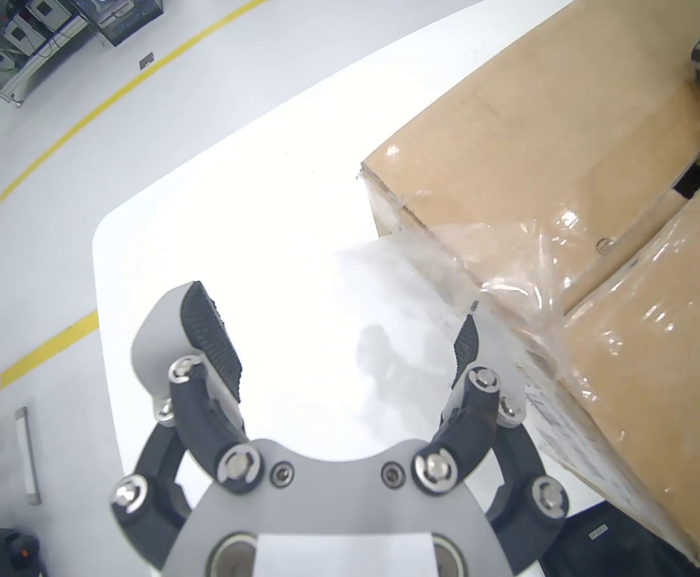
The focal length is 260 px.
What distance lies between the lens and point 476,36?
33.4 centimetres

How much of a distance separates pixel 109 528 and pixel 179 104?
2105mm

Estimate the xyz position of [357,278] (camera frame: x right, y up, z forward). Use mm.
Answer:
(20, 15, 304)

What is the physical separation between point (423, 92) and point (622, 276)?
347 mm

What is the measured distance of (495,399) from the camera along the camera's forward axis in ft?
0.250

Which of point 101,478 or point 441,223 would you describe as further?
point 101,478

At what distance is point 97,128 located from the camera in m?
1.574

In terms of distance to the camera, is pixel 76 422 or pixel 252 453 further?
pixel 76 422

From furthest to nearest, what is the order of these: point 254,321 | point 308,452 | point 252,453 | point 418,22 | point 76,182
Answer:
point 76,182, point 418,22, point 254,321, point 308,452, point 252,453

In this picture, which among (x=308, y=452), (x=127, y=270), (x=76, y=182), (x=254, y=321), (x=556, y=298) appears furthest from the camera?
(x=76, y=182)

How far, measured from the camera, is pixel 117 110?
1567 mm

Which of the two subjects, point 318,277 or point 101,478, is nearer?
point 318,277

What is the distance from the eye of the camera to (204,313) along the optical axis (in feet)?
0.328

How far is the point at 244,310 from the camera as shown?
32.8 cm

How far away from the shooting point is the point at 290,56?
1.331 m

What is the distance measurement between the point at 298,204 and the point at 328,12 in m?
1.781

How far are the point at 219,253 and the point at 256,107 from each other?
130.5 cm

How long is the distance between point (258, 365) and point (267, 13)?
2.169 meters

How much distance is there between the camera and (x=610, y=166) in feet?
0.375

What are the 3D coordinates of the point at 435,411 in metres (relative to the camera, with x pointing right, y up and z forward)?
(0.094, -0.120, 0.258)

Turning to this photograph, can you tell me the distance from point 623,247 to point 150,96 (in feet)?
7.421

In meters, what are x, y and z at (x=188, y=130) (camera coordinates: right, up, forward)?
(-0.822, 0.866, 1.355)

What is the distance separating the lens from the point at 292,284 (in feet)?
1.053
